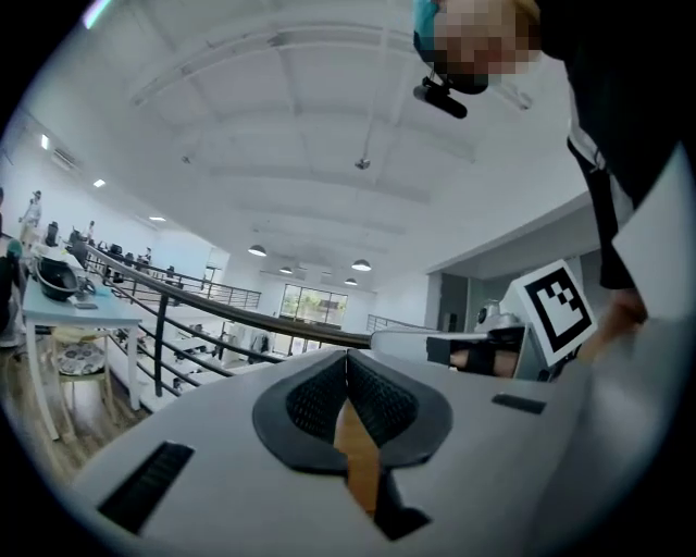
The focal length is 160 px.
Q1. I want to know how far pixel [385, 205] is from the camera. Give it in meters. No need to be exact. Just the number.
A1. 3.7

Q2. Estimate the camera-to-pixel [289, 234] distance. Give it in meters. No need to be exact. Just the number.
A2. 5.8

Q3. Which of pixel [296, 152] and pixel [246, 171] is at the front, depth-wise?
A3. pixel [296, 152]

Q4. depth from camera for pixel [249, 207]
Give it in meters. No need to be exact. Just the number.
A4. 4.4

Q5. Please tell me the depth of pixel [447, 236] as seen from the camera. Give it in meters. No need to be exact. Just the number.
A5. 2.7

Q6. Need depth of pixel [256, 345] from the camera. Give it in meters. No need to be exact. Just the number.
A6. 7.4

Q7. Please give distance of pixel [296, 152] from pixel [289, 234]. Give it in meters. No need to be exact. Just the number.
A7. 3.5

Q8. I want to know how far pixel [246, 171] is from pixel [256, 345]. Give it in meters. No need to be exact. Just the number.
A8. 7.8

